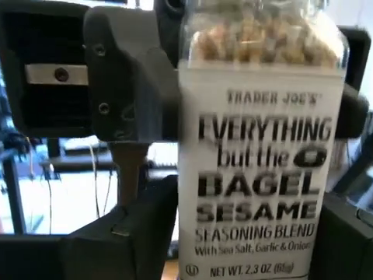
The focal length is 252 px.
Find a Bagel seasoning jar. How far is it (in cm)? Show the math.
Position in the image: (261, 147)
Endpoints: (179, 140), (333, 140)
Apparent size = 333 - 179 = 154 px
Actual size ≈ 4.1 cm
Distance from the camera = focal length · actual size / apparent size = 252 · 4.1 / 154 = 6.7 cm
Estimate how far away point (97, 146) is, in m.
1.100
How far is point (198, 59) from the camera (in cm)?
5.9
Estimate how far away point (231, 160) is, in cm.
6.6
